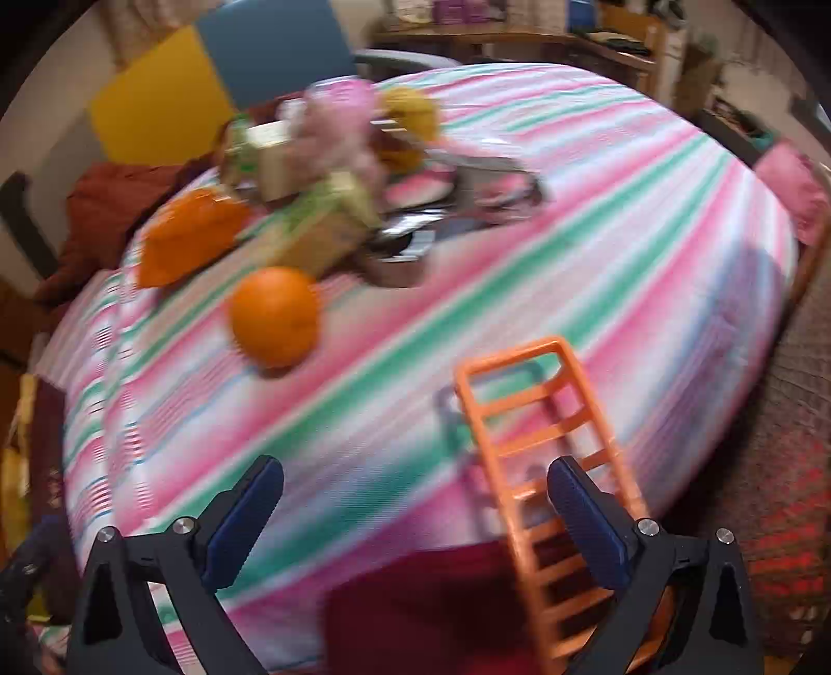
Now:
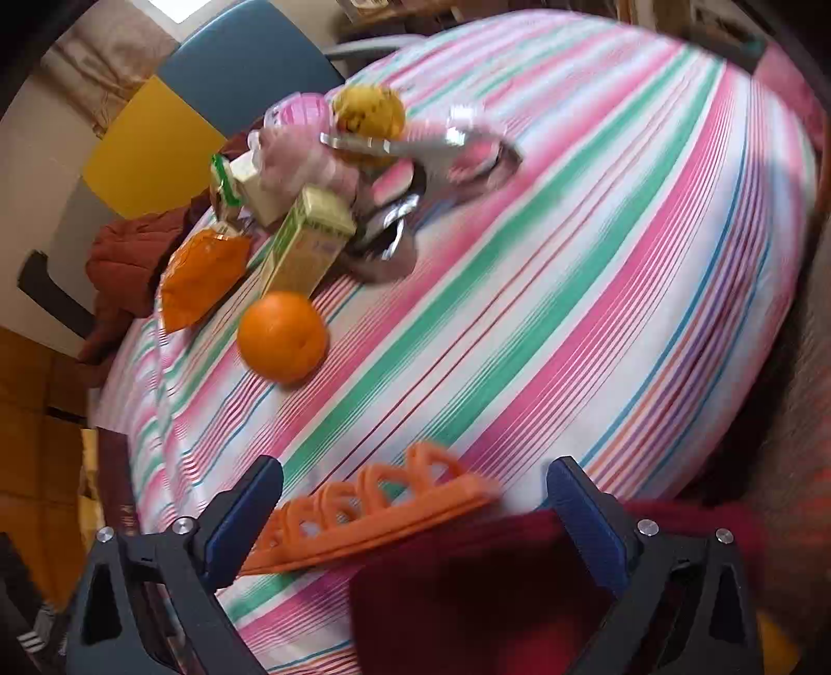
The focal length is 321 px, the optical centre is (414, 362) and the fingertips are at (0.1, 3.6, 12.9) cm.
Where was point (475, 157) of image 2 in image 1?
[503, 186]
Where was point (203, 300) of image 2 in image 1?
[183, 262]
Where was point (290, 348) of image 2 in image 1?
[286, 329]
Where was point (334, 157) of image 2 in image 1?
[370, 148]
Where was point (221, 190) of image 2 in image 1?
[237, 151]
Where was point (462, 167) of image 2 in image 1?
[489, 193]
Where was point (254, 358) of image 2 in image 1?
[246, 331]
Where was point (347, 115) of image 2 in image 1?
[393, 111]
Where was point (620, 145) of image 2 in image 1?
[634, 209]
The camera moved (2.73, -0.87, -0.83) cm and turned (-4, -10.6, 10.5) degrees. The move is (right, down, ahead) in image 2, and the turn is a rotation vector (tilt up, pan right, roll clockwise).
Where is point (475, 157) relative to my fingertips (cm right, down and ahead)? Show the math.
In image 1: (503, 186)
Lens distortion: large, but it has little effect on this depth
Corrected for the turn = (503, 186) rotated by (4, 10.6, -10.5) degrees = (536, 122)
Disparity in x = 536 - 475 = 61 px
Pixels from centre = 536 - 414 = 122 px
Depth = (focal length * move right - pixels from centre * move ahead) / disparity = (321 * 2.73 - 122 * (-0.83)) / 61 = (876.33 - (-101.26)) / 61 = 977.59 / 61 = 16.0 cm
Right of the camera: about 3.7 cm
Down from the camera: about -12.2 cm
From the fingertips = (right, down, depth) - fingertips = (3.7, -12.2, 16.0) - (0.1, 3.6, 12.9) = (3.6, -15.8, 3.1) cm
If I closed now, would that point be between the fingertips? no
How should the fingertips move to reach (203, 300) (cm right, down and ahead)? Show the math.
In image 1: (183, 262)
Lens distortion: too large to triangulate
Depth: about 22.8 cm
Right of the camera: about -18.1 cm
Down from the camera: about -5.4 cm
From the fingertips = (right, down, depth) - fingertips = (-18.1, -5.4, 22.8) - (0.1, 3.6, 12.9) = (-18.2, -9.0, 9.9) cm
If I closed now, would that point be between the fingertips? no
